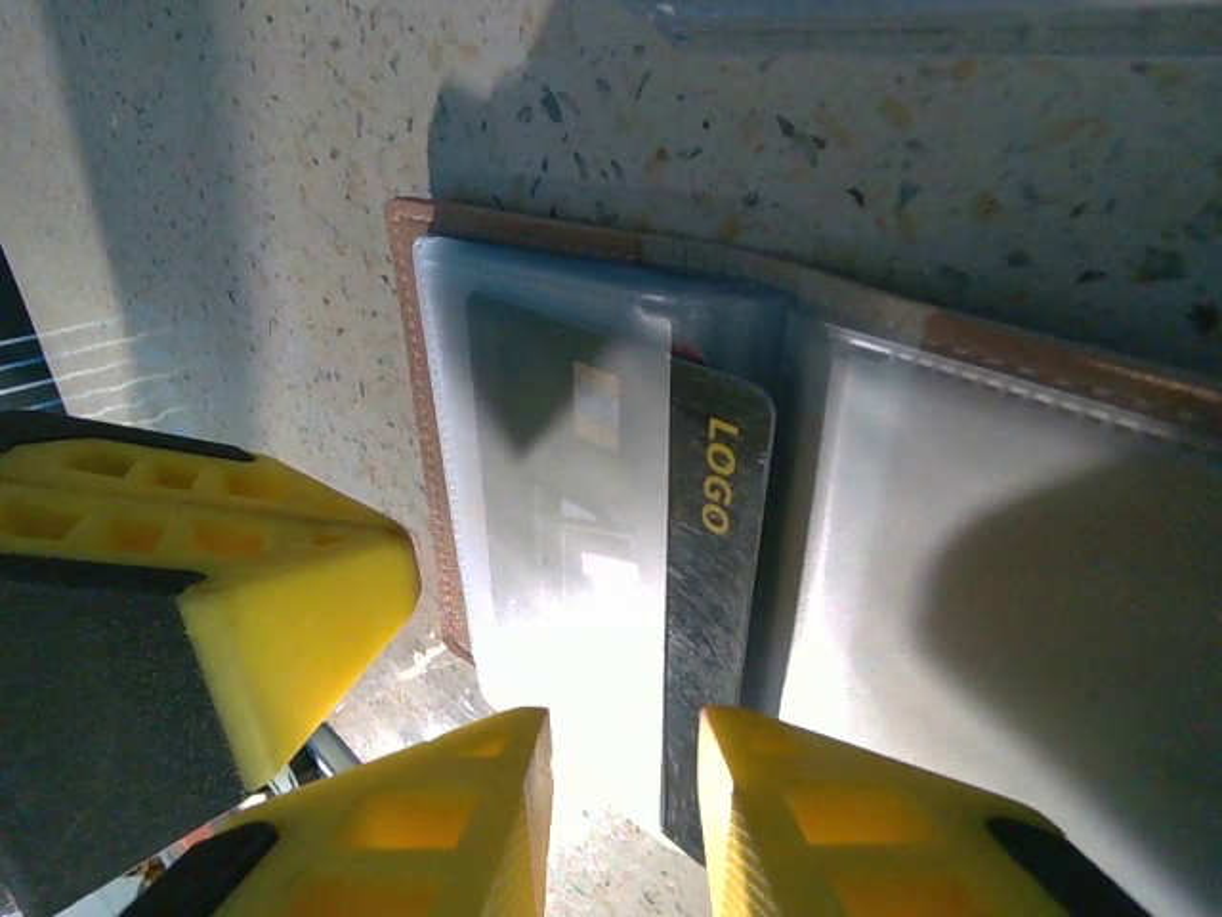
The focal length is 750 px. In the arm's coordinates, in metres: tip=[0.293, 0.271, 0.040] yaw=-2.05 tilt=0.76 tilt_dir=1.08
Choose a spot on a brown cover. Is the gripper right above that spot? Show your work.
Brown cover: pixel (1114, 381)
Going straight down, the gripper lands at: (717, 667)
Gap right in the image ~ 0.036 m
Gap up in the image ~ 0.048 m
Image right, in the arm's axes = (cos(yaw), sin(yaw)) = (cos(-2.05), sin(-2.05)) = (-0.461, -0.887)
Image up, in the arm's axes = (-sin(yaw), cos(yaw)) = (0.887, -0.461)
Move = gap right * image right + gap up * image up = 0.036 * (-0.461, -0.887) + 0.048 * (0.887, -0.461) = (0.026, -0.054) m
Goal = tip + move = (0.293, 0.271) + (0.026, -0.054) = (0.319, 0.217) m
Distance to move = sqrt(0.026**2 + (-0.054)**2) = 0.060 m
Lined up (within 0.02 m)? 0.060 >= 0.02, so no
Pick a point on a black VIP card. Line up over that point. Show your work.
Black VIP card: pixel (722, 419)
Going straight down, the gripper lands at: (717, 667)
Gap right in the image ~ 0.000 m
Gap up in the image ~ 0.038 m
Image right, in the arm's axes = (cos(yaw), sin(yaw)) = (cos(-2.05), sin(-2.05)) = (-0.461, -0.887)
Image up, in the arm's axes = (-sin(yaw), cos(yaw)) = (0.887, -0.461)
Move = gap right * image right + gap up * image up = 0.000 * (-0.461, -0.887) + 0.038 * (0.887, -0.461) = (0.034, -0.018) m
Goal = tip + move = (0.293, 0.271) + (0.034, -0.018) = (0.327, 0.253) m
Distance to move = sqrt(0.034**2 + (-0.018)**2) = 0.038 m
Lined up already (within 0.02 m)? 0.038 >= 0.02, so no
